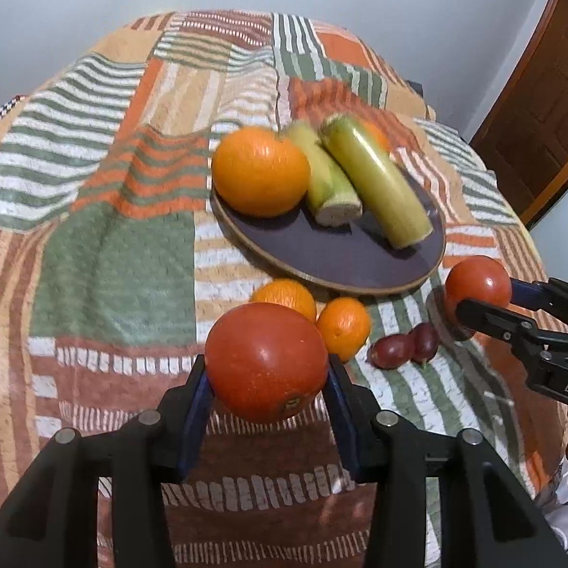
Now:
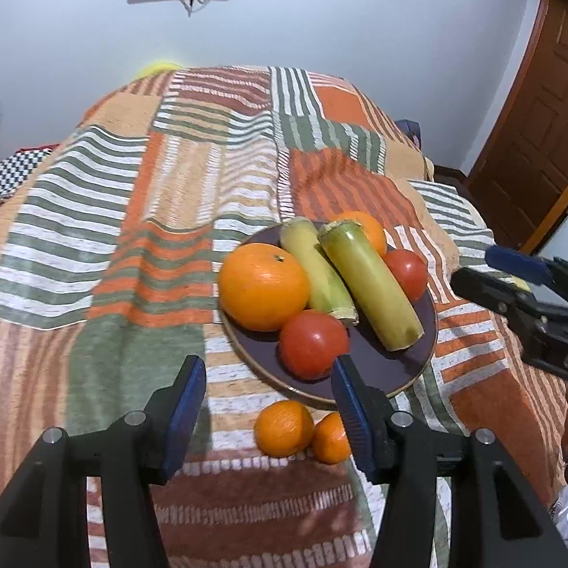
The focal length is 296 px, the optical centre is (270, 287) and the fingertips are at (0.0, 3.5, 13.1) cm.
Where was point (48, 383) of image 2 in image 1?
[20, 275]
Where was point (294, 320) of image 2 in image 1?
[293, 207]
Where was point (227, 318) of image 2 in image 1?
[220, 202]
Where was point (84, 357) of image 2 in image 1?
[62, 241]
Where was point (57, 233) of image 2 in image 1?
[49, 142]
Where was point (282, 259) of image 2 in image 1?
[281, 141]
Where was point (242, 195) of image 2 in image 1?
[240, 106]
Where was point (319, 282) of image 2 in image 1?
[319, 170]
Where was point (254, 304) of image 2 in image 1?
[250, 177]
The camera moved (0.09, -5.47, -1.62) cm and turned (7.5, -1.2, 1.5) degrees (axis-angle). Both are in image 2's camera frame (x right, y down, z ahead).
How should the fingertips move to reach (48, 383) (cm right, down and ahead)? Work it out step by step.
Match in image 1: (20, 275)
Lens distortion: too large to triangulate
Estimated depth ≈ 16.1 cm
Right of the camera ≈ -16.1 cm
Down from the camera ≈ 7.0 cm
From the fingertips = (right, down, depth) - fingertips = (-16.1, 7.0, 16.1) - (0.0, 3.5, 13.1) = (-16.1, 3.5, 3.0) cm
Is that point where the fingertips would close? no
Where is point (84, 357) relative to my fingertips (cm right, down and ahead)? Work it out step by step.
Match in image 1: (62, 241)
Lens distortion: too large to triangulate
Estimated depth ≈ 17.3 cm
Right of the camera ≈ -13.0 cm
Down from the camera ≈ 4.9 cm
From the fingertips = (right, down, depth) - fingertips = (-13.0, 4.9, 17.3) - (0.0, 3.5, 13.1) = (-13.0, 1.4, 4.2) cm
Is that point where the fingertips would close? no
